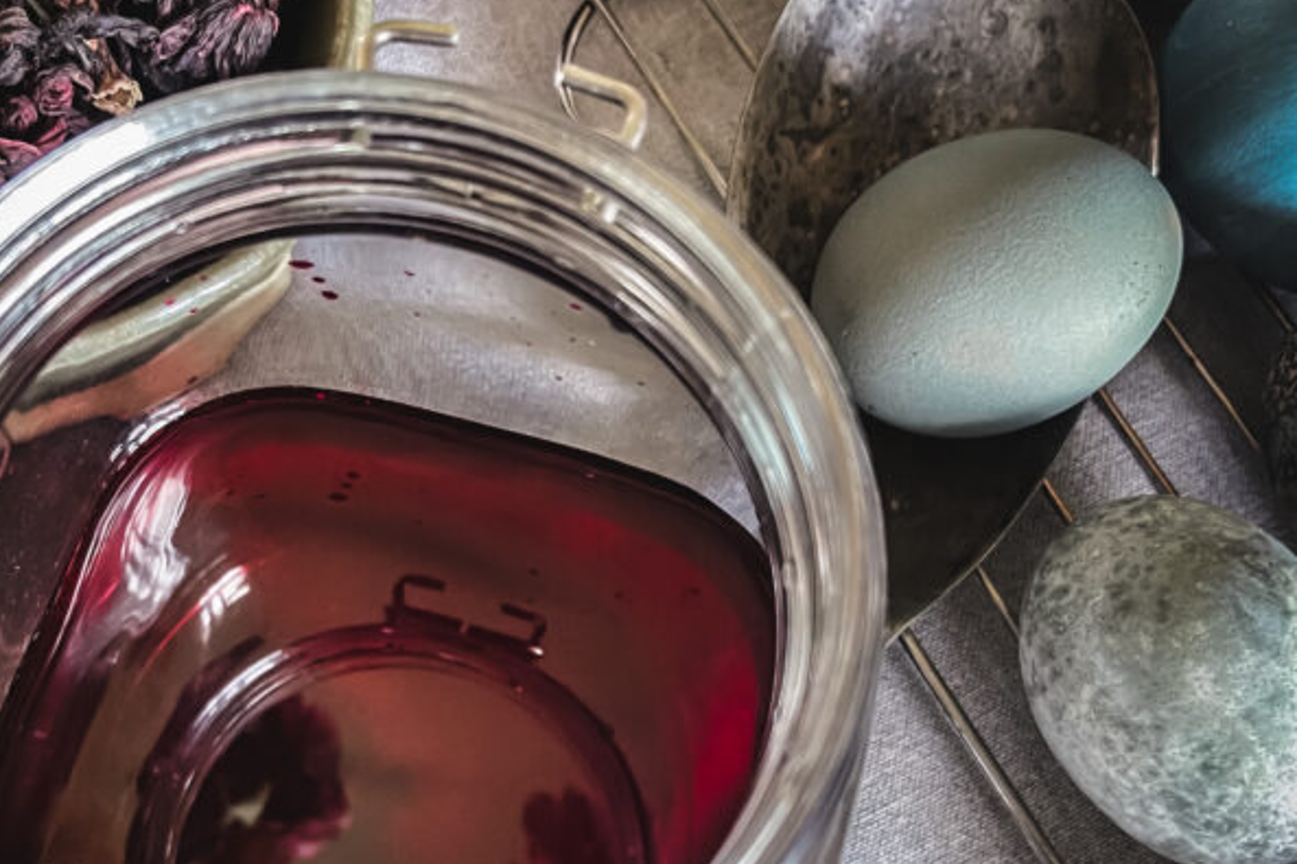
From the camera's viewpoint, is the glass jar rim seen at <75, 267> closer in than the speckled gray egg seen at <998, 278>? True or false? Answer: true
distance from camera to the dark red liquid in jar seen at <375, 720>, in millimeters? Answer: 361 millimeters
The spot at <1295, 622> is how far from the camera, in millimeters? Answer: 385 millimeters
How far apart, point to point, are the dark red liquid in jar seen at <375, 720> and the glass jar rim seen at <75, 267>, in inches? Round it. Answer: 3 inches
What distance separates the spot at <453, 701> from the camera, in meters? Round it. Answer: 0.36 meters
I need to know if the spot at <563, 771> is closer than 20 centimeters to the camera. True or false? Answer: false
